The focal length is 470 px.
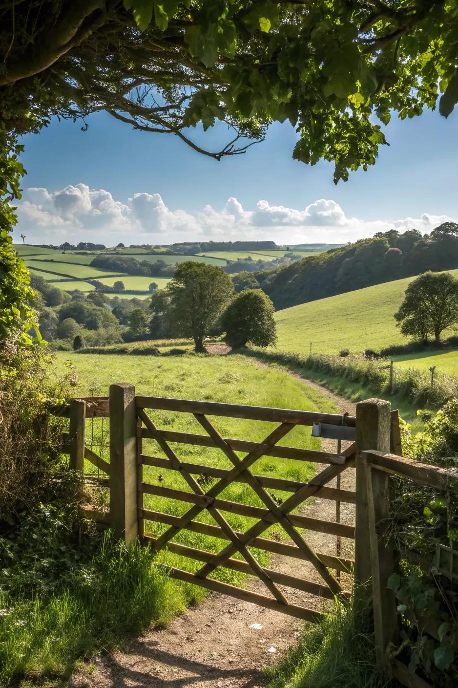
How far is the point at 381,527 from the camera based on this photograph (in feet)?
10.1

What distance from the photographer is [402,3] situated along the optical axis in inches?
150

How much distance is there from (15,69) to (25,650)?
499 centimetres

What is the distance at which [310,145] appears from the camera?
11.3ft

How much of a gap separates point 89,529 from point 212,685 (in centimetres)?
236

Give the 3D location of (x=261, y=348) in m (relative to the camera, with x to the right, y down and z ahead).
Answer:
(3.41, 0.50, 49.07)

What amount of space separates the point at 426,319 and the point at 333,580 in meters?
40.2

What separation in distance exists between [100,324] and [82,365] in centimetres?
4876

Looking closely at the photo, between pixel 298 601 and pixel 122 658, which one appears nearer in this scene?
pixel 122 658

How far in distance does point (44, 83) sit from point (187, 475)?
4435 mm

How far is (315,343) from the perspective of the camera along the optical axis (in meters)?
49.4

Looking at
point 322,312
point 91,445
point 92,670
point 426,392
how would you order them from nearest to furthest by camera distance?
point 92,670 → point 91,445 → point 426,392 → point 322,312

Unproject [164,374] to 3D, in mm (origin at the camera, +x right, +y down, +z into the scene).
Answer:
(-3541, 1669, 25969)

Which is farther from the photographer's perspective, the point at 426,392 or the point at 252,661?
the point at 426,392

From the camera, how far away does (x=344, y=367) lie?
92.7 feet

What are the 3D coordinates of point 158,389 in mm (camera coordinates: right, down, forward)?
(-2979, 1918, 19880)

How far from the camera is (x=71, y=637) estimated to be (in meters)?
3.97

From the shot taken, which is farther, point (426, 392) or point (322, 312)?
point (322, 312)

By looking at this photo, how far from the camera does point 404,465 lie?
2.82 m

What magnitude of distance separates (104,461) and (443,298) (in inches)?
1580

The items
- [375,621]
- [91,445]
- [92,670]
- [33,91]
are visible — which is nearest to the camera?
[375,621]

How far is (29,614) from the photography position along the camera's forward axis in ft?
13.5

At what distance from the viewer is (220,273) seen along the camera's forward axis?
193 ft
